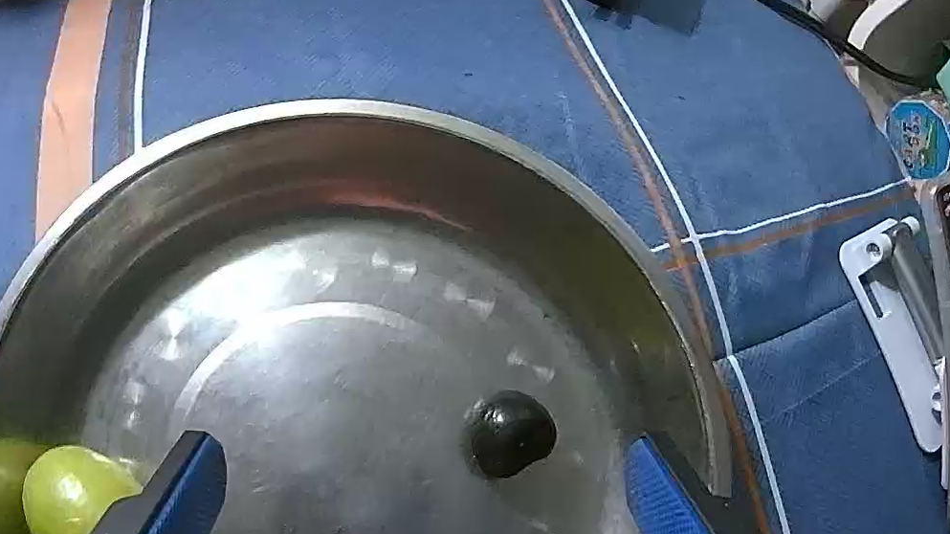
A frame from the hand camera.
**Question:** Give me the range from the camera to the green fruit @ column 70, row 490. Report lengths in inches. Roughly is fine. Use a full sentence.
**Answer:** From where the picture was taken, the green fruit @ column 70, row 490 is about 5 inches away.

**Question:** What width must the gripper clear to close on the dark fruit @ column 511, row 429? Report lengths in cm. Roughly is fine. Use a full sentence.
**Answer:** In reality, the dark fruit @ column 511, row 429 is 3 centimeters wide.

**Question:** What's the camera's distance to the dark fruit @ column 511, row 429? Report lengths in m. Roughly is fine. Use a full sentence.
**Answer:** From the viewpoint of this photo, the dark fruit @ column 511, row 429 is 0.17 meters away.

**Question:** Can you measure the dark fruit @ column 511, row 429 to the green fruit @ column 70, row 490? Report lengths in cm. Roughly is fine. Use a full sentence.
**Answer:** A straight line from the dark fruit @ column 511, row 429 to the green fruit @ column 70, row 490 would be 13 centimeters long.

